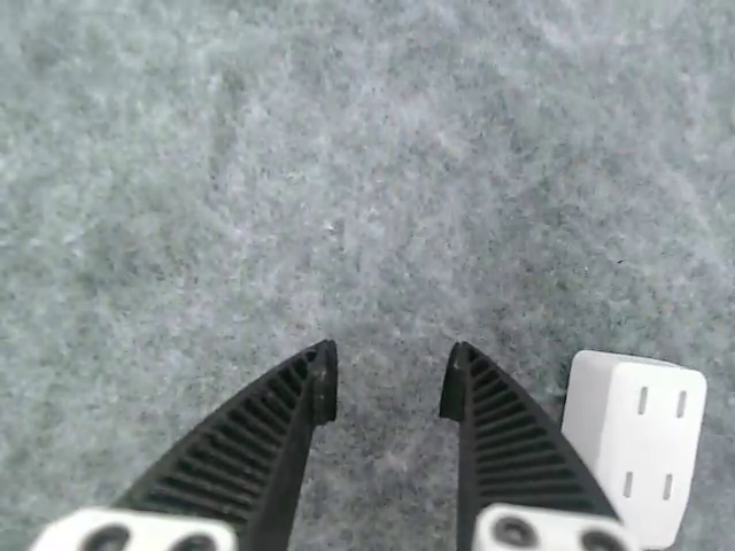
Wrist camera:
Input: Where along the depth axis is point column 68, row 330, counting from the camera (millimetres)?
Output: 120 millimetres.
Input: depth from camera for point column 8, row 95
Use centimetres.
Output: 11.8 centimetres.
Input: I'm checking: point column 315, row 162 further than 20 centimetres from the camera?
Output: No.
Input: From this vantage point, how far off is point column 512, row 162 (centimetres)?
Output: 14.8 centimetres.
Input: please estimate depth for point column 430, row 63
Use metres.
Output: 0.143 metres.
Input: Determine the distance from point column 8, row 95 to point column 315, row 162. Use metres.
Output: 0.071 metres.
